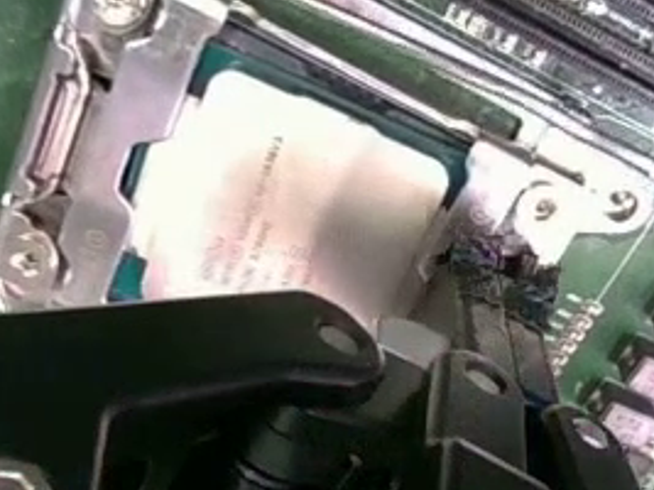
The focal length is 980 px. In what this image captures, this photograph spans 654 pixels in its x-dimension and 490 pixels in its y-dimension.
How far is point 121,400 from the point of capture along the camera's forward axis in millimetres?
86

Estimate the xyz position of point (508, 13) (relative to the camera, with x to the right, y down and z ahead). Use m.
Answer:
(0.026, -0.033, 0.144)

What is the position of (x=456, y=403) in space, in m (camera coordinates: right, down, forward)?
(0.015, 0.018, 0.109)

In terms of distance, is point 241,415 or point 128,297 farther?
point 128,297

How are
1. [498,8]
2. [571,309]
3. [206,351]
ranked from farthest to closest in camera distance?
[571,309], [498,8], [206,351]

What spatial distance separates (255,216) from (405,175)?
0.95 inches

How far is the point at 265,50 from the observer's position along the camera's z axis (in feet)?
0.479

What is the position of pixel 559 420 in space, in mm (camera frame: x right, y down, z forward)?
(29, 22, 119)

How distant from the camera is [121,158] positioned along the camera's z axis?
15.4 centimetres

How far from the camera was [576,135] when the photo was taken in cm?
15.0

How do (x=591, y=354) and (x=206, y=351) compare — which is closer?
(x=206, y=351)

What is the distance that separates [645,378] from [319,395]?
0.078 metres

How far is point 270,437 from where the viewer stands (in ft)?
0.342

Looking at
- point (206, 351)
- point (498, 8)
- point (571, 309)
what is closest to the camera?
point (206, 351)

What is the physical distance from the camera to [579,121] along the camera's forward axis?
15.0cm

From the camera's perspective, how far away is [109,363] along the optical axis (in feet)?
0.297

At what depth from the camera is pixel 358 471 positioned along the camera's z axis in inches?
4.19

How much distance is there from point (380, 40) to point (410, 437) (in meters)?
0.064

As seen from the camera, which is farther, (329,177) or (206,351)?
(329,177)

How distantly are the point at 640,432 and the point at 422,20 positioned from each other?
0.079m

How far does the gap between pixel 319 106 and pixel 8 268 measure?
0.197 feet

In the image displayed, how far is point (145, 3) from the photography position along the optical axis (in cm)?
14.5

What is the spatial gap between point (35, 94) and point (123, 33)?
0.058 ft
